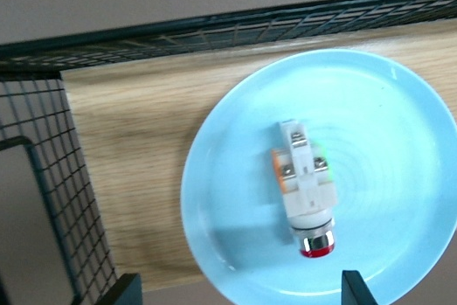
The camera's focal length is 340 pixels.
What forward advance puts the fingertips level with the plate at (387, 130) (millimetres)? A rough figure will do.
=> ~66 mm
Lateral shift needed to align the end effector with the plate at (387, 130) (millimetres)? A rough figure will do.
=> Right by 91 mm
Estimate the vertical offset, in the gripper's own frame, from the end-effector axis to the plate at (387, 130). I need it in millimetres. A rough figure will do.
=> Up by 71 mm
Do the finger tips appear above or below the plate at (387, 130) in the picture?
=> Below
